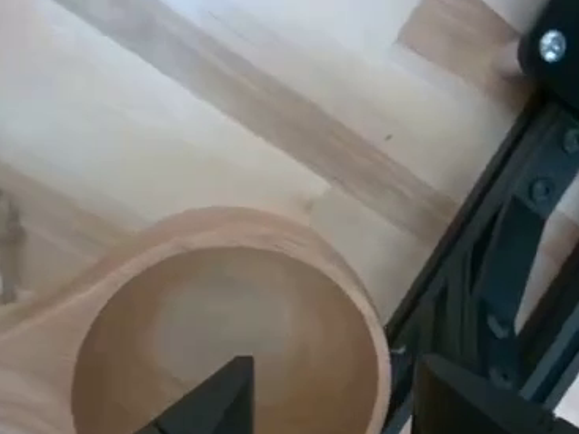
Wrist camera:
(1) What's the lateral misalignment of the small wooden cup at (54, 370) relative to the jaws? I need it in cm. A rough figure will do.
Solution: About 7 cm to the left.
